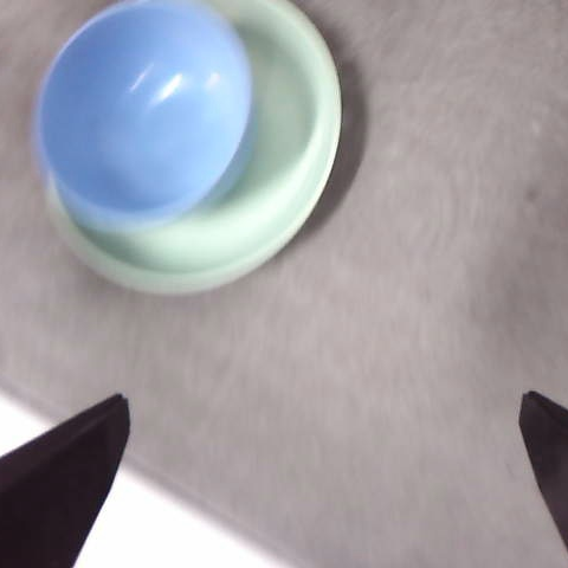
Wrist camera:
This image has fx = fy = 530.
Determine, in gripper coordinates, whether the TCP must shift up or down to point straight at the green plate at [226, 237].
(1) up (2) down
2
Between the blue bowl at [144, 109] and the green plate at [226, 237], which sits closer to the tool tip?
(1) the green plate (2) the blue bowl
1
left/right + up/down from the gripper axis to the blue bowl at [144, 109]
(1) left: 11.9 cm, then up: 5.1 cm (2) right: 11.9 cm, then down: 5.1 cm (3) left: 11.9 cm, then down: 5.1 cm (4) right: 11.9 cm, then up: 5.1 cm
1
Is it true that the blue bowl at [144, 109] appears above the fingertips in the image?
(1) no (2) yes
2
